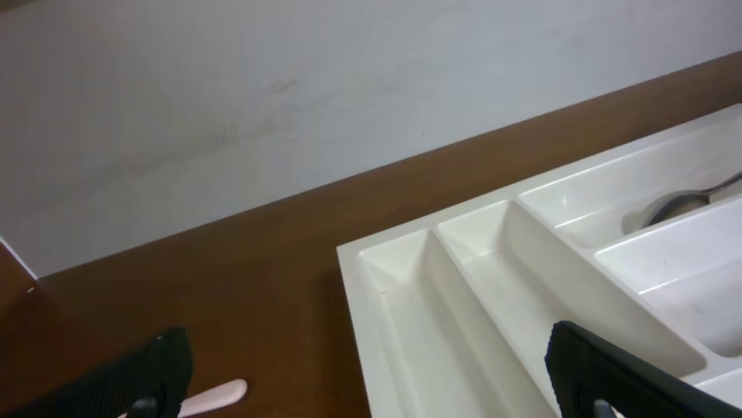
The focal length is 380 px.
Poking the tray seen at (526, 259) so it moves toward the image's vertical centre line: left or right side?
right
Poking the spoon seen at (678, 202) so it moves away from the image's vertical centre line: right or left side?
left
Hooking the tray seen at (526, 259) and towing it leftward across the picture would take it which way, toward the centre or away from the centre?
toward the centre
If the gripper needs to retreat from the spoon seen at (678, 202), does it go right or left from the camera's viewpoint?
left
